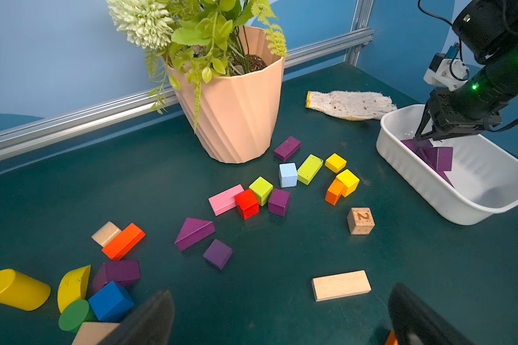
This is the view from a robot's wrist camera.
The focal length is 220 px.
**Question:** In a copy of this image mirrored left-to-right, is the wedge at (x=193, y=232) to the left or right of the cube at (x=279, y=202)?
**Answer:** right

**Question:** Copying the photo's arrangement of the wedge at (x=193, y=232) and the cube at (x=279, y=202) onto a shelf, which side would the wedge at (x=193, y=232) occupy, left or right?
**Answer:** left

